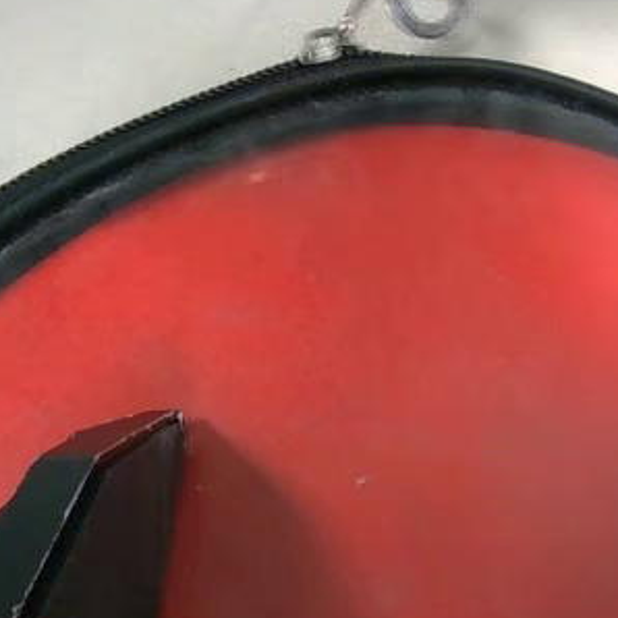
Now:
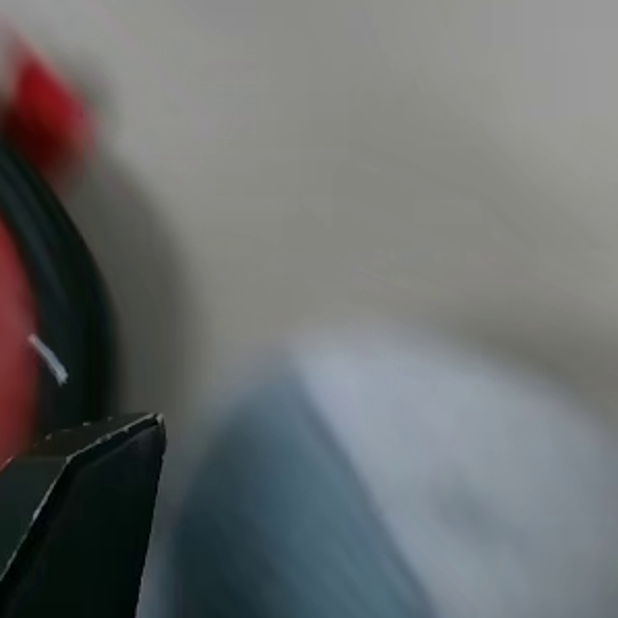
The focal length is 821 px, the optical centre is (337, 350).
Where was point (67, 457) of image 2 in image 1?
on the gripper
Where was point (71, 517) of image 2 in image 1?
on the gripper
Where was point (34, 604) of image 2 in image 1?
on the gripper
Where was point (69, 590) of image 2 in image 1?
on the gripper
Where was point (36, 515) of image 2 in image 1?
on the gripper
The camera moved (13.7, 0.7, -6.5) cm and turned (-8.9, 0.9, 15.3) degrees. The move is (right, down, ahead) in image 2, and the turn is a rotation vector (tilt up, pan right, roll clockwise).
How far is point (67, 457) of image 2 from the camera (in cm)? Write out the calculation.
Same point in image 1: it moves with the camera, so can't triangulate
Depth by eye ≈ 7.9 cm
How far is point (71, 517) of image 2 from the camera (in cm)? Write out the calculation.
Same point in image 1: it moves with the camera, so can't triangulate
Depth by eye ≈ 7.3 cm
